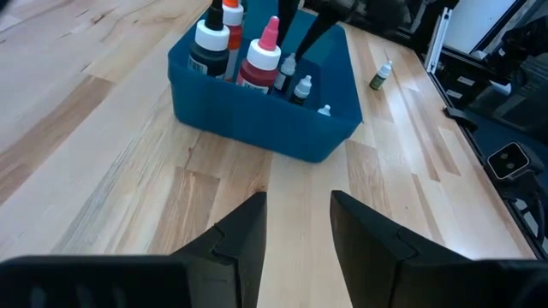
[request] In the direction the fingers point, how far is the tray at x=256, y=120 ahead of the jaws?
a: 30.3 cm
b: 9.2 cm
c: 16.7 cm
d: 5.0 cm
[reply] c
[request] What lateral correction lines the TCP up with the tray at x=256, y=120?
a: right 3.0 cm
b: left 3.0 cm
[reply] b
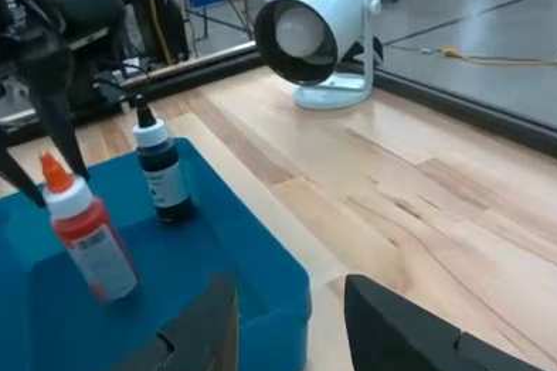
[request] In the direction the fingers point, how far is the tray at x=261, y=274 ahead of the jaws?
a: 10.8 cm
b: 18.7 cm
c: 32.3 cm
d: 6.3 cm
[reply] b
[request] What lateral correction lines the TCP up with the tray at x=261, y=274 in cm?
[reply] Left 0.2 cm.
